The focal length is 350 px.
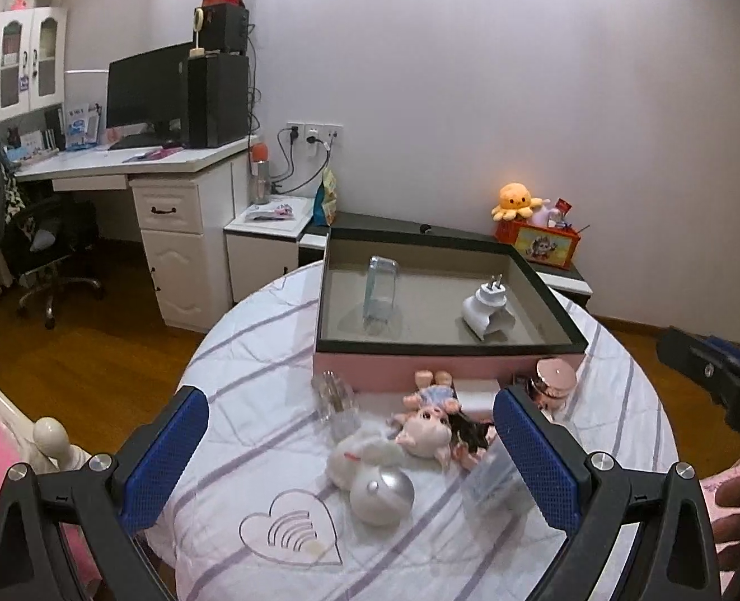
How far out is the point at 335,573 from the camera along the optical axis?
0.171 m

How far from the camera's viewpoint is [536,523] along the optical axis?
0.206m

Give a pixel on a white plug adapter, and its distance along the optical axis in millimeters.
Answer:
(485,306), 373 millimeters

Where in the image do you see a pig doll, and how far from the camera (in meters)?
[425, 422], 0.255 meters

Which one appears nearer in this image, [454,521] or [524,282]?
[454,521]

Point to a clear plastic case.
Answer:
(381,295)

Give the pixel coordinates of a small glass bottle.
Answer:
(337, 403)

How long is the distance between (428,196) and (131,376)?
143.6cm

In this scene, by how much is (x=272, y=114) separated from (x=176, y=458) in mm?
1534

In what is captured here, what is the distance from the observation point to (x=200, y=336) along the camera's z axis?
1.318 m

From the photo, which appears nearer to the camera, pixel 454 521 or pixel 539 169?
pixel 454 521

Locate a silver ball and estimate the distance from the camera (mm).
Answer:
(381, 489), 194 mm

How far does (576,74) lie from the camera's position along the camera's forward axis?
103.9 cm

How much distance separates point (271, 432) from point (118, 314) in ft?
5.042

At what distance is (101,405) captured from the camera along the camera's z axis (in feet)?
3.065

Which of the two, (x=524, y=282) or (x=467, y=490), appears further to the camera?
(x=524, y=282)

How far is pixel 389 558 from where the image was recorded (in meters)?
0.185

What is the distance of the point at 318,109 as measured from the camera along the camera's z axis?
127.8cm

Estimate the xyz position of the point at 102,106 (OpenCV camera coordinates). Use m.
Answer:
(-1.501, -1.099, 1.274)

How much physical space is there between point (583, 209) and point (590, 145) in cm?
30.7

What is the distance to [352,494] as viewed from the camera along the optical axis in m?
0.197

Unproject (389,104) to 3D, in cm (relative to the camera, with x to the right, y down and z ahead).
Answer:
(9.1, -79.4, 124.3)
